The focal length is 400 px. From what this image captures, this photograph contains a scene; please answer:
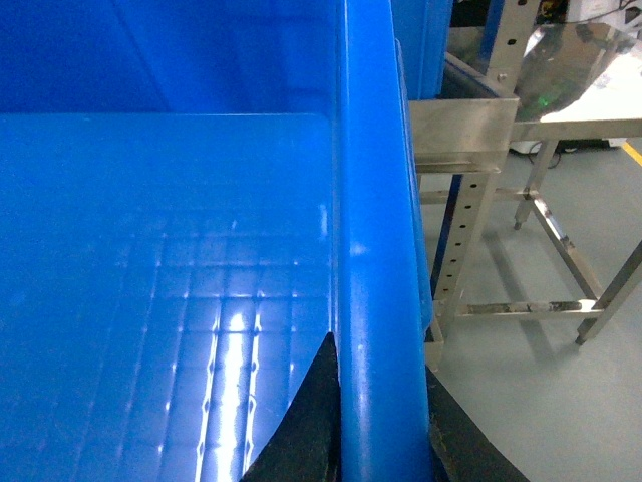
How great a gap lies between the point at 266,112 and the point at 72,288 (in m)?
0.179

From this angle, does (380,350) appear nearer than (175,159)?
Yes

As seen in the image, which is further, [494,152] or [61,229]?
[494,152]

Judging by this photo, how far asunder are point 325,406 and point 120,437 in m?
0.190

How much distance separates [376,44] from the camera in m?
0.111

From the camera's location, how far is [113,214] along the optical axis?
27.3 centimetres

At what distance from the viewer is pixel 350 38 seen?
113 millimetres

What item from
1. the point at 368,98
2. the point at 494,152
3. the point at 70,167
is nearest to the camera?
the point at 368,98

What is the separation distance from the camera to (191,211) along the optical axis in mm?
273

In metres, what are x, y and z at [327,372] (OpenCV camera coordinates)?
(0.000, 0.023, 0.076)

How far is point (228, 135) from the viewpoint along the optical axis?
0.973ft

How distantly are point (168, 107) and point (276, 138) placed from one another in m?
0.087

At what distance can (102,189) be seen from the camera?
28.2 cm

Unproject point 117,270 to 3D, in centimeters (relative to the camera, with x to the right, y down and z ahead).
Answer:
(-13.3, 1.3, 25.5)

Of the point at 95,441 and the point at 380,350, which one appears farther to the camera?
the point at 95,441

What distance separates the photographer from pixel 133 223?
0.270 metres

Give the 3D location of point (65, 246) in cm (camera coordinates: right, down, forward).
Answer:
(-17.1, -0.2, 26.2)

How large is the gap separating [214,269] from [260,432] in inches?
3.97

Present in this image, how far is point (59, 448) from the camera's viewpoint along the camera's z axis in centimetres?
20.7

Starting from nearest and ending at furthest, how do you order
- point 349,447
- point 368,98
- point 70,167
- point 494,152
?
1. point 349,447
2. point 368,98
3. point 70,167
4. point 494,152

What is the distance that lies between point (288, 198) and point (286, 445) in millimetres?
222

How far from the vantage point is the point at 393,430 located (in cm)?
6.8
